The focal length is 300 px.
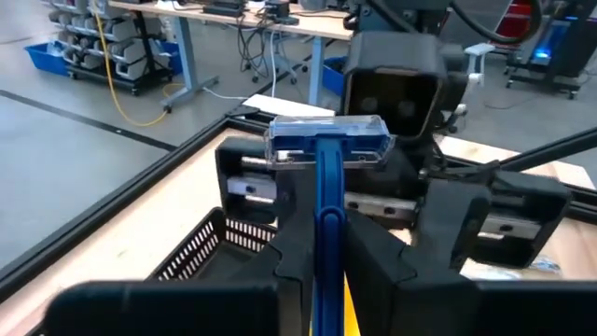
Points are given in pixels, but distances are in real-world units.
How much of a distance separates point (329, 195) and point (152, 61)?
3.306 metres

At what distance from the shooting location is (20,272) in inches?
14.25

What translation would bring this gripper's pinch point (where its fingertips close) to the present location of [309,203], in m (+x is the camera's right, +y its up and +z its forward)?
(-0.006, 0.003, 0.039)

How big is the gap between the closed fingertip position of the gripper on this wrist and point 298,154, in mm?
30

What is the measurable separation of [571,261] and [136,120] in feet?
8.997

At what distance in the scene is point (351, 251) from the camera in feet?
0.281

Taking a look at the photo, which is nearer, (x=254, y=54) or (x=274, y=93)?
(x=274, y=93)

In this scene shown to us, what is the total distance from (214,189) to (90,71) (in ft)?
10.541

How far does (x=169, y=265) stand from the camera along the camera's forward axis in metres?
0.344

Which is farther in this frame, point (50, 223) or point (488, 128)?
point (488, 128)

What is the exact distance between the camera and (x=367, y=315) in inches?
2.93

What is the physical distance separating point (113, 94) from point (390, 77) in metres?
3.215

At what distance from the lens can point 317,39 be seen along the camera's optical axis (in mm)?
2108

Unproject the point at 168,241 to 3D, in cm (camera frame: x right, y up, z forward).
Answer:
(-18.8, -9.9, 42.7)

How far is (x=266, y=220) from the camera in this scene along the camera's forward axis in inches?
7.64

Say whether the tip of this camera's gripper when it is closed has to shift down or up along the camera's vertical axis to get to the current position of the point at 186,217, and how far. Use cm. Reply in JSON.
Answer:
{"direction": "down", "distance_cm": 5.2}

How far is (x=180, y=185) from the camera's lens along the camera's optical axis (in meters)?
0.523

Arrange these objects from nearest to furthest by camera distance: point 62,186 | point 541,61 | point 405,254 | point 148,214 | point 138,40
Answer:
point 405,254 < point 148,214 < point 62,186 < point 138,40 < point 541,61

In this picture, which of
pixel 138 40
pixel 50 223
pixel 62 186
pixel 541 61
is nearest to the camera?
pixel 50 223

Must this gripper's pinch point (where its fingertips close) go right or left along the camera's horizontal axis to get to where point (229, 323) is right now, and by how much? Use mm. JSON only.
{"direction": "left", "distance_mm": 19}

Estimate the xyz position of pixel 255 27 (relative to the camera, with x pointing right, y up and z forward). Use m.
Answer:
(-0.287, 0.898, 1.877)

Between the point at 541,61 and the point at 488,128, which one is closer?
the point at 488,128

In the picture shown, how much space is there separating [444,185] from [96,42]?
342.1 cm

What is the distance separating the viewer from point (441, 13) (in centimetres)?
18.8

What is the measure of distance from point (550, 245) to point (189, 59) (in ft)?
9.532

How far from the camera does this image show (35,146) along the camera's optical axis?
7.052 feet

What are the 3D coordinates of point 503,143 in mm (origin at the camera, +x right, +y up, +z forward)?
(1594, 222, 2362)
